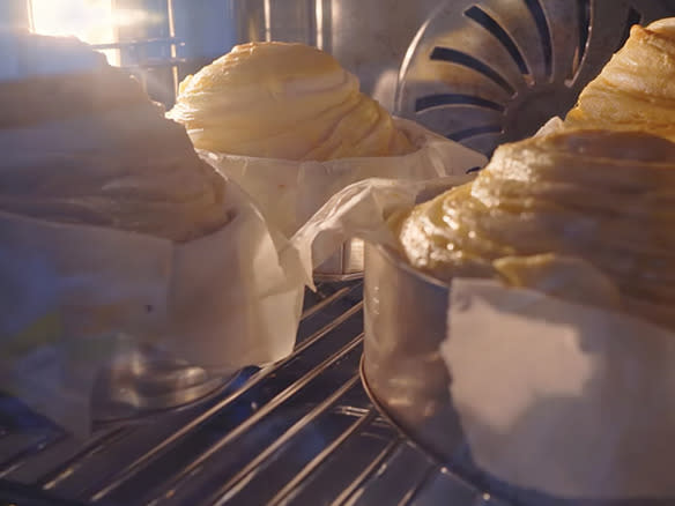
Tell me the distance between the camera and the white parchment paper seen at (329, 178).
Approximately 55.9cm.
